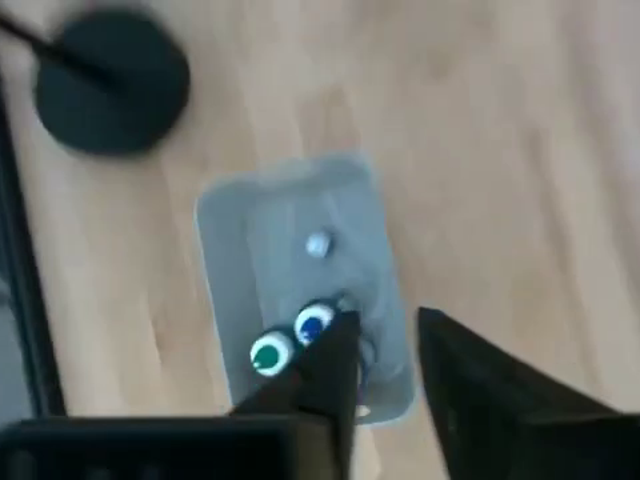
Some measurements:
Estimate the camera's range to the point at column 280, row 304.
Depth: 39.6 cm.
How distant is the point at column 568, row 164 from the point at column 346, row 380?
35.5 cm
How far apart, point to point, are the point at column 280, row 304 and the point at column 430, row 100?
It comes to 22.6 cm.
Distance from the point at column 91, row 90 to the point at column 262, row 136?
Straight line: 16.6 cm.
